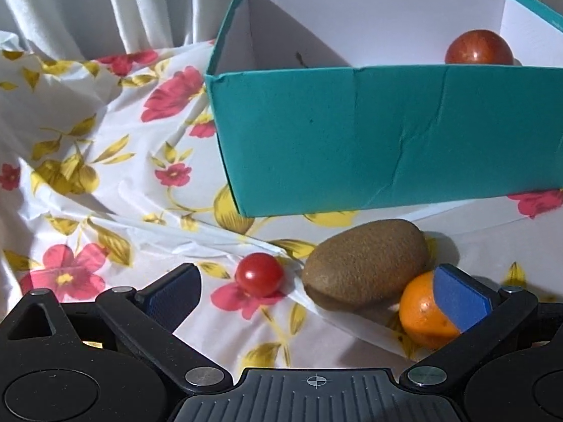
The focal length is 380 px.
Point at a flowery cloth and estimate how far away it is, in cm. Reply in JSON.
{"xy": [74, 178], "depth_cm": 28.7}
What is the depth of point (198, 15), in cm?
43.8
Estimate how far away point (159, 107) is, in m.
0.369
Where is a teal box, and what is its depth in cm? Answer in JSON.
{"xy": [338, 105], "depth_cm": 19.7}
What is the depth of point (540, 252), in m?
0.222
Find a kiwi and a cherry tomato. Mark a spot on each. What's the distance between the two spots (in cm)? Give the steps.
Kiwi: at (369, 262), depth ~ 18.8 cm
Cherry tomato: at (259, 274), depth ~ 20.4 cm
Offset in the image plane ~ 5.9 cm
Depth offset = 20.4 - 18.8 = 1.6 cm
Distance = sqrt(offset in the image plane**2 + depth offset**2) = sqrt(5.9**2 + 1.6**2) = 6.1 cm
